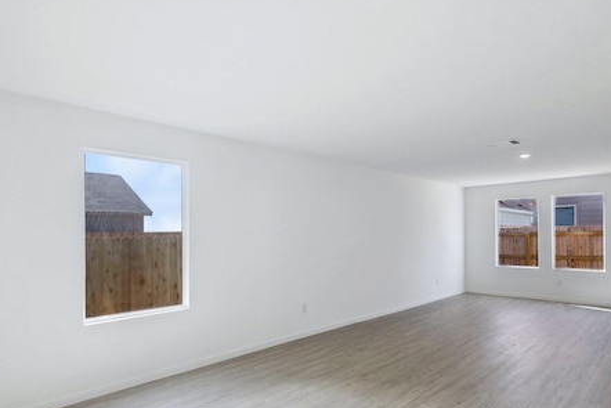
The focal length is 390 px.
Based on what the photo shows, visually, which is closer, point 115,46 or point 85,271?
point 115,46

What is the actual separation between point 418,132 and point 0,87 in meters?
3.40

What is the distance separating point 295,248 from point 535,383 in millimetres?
3011

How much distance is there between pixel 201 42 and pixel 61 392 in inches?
113

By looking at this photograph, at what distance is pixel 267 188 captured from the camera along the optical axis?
15.5ft

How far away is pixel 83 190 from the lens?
3.46 metres

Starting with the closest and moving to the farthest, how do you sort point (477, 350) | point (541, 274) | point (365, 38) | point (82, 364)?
point (365, 38), point (82, 364), point (477, 350), point (541, 274)

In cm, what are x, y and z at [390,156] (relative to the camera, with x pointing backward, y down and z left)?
(-521, -63, -118)

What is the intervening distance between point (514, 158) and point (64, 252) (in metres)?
5.17

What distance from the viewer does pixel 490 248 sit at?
304 inches

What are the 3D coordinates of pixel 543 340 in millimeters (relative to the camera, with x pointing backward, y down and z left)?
(-4259, 1658, -2892)

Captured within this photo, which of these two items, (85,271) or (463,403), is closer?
(463,403)

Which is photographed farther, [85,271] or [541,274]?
[541,274]

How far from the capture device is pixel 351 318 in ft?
18.5

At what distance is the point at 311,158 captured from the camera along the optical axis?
17.3 feet

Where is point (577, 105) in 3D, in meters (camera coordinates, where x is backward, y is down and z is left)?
(-2.97, -0.80, -2.22)

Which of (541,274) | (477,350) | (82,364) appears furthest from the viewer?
(541,274)

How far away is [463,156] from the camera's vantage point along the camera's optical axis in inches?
200

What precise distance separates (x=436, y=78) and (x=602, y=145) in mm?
3123

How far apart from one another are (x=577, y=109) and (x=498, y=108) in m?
0.68

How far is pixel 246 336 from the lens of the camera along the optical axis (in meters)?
4.39

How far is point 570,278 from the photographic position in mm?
6568

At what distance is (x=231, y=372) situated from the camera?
3757 millimetres
